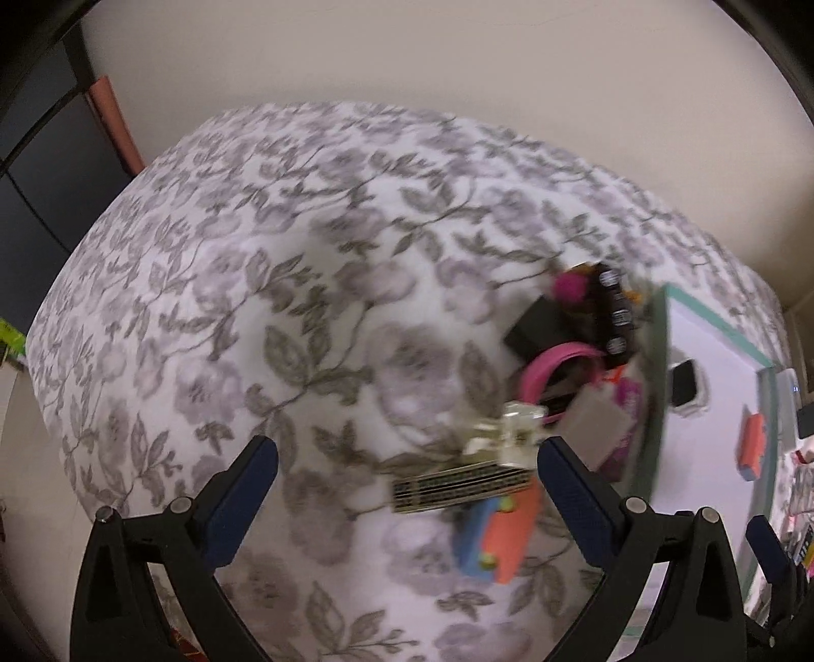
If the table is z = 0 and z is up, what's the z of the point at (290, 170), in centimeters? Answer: 0.0cm
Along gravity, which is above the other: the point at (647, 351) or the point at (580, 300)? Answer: the point at (580, 300)
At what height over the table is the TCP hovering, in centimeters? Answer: 7.1cm
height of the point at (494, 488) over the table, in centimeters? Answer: 3.2cm
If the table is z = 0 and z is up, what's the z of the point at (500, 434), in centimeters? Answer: 4.1cm
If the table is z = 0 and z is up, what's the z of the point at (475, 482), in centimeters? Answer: 2.9cm
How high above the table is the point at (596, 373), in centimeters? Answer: 2.6cm
